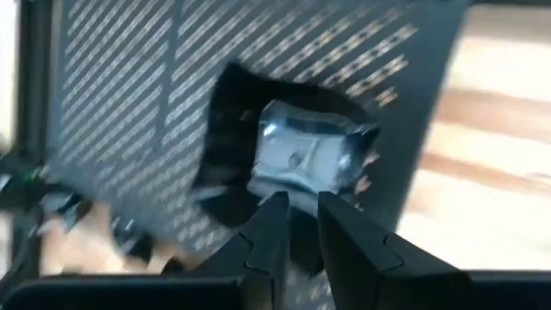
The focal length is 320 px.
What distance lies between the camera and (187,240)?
0.232 metres

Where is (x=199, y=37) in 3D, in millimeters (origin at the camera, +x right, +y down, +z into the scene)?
(-50, -79, 211)

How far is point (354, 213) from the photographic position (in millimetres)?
86

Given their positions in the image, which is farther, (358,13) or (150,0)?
(150,0)

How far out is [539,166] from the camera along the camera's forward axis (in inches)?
9.54

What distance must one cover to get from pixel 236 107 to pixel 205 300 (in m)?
0.163

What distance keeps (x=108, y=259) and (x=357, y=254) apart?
0.539 metres

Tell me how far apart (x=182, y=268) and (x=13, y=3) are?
20.70 inches

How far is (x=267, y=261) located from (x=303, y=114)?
0.118 m

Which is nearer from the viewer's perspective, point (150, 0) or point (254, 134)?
point (254, 134)

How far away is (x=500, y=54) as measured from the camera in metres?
0.246

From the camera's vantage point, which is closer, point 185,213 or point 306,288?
point 306,288

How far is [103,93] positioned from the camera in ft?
0.859

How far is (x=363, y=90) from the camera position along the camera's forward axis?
16.5cm

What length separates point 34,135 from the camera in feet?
1.779

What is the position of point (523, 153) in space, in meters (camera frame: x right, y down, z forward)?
(0.194, -0.001, 0.246)

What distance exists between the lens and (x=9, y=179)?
536mm
